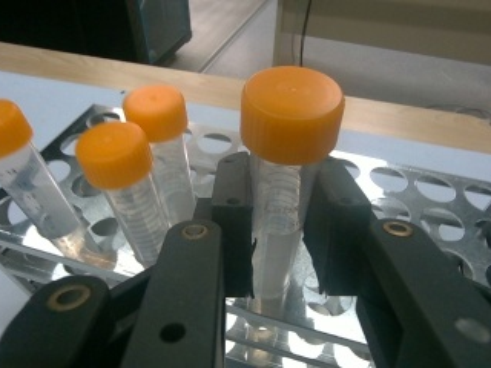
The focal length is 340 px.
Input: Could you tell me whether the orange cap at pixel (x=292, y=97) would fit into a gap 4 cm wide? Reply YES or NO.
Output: YES.
